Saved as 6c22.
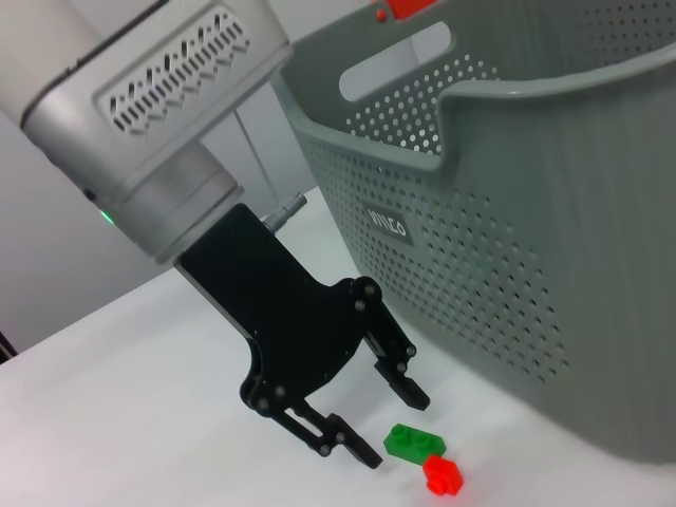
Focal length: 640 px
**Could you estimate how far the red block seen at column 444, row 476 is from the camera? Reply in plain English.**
Relative to the camera, the red block seen at column 444, row 476 sits at a depth of 32.5 centimeters.

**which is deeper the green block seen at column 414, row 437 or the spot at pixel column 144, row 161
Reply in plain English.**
As for the green block seen at column 414, row 437 and the spot at pixel column 144, row 161, the farther away is the green block seen at column 414, row 437.

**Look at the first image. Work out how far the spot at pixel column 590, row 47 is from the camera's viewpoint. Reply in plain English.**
The z-distance from the camera to the spot at pixel column 590, row 47 is 51.1 centimeters.

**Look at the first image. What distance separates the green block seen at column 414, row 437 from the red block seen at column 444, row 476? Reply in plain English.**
The green block seen at column 414, row 437 and the red block seen at column 444, row 476 are 3.4 centimeters apart.

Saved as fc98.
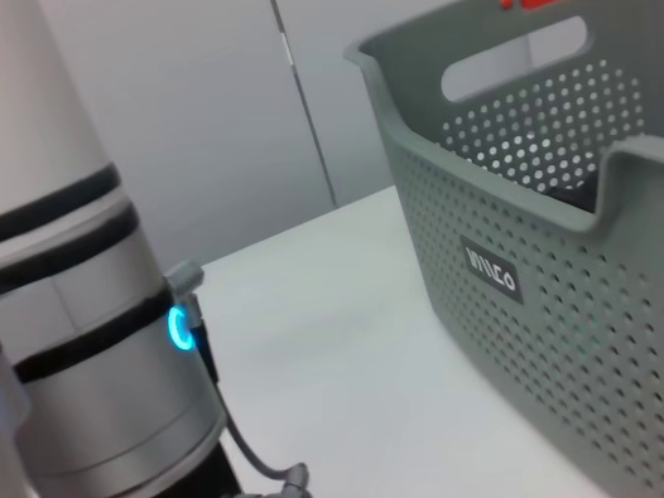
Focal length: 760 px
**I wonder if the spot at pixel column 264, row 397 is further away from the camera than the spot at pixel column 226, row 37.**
no

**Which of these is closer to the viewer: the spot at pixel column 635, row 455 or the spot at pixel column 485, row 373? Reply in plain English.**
The nearer to the camera, of the spot at pixel column 635, row 455 and the spot at pixel column 485, row 373, is the spot at pixel column 635, row 455.

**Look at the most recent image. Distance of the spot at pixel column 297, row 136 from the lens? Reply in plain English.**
From the lens, the spot at pixel column 297, row 136 is about 82.1 centimeters away.

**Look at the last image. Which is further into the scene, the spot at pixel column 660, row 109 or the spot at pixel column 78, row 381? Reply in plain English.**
Out of the spot at pixel column 660, row 109 and the spot at pixel column 78, row 381, the one further from the camera is the spot at pixel column 660, row 109.

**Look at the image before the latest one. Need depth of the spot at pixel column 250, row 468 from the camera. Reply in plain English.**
Measured from the camera, the spot at pixel column 250, row 468 is 40.3 centimeters away.

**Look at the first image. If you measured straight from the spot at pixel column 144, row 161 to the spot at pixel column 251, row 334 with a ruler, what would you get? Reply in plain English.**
The straight-line distance between the spot at pixel column 144, row 161 and the spot at pixel column 251, row 334 is 9.2 centimeters.

